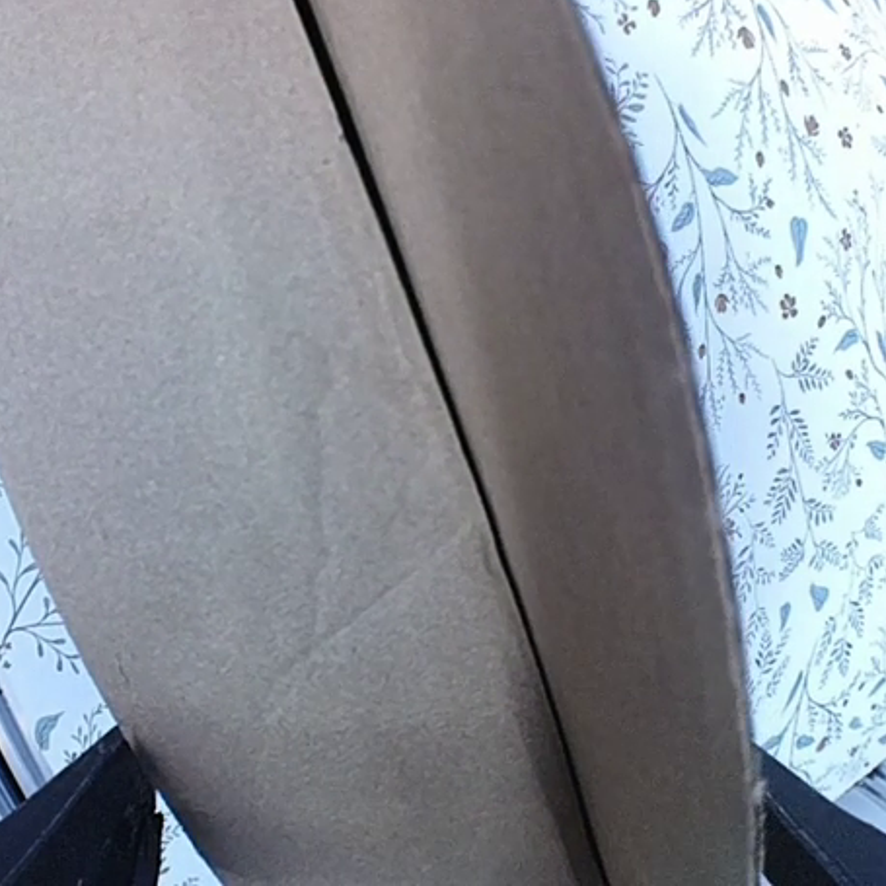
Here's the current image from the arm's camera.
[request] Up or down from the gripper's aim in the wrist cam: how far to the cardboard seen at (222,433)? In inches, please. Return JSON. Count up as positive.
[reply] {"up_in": 2.0}
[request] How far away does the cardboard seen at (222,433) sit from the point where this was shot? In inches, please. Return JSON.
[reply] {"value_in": 3.3}
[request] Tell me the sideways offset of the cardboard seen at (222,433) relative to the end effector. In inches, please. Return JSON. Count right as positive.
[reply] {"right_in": -1.0}
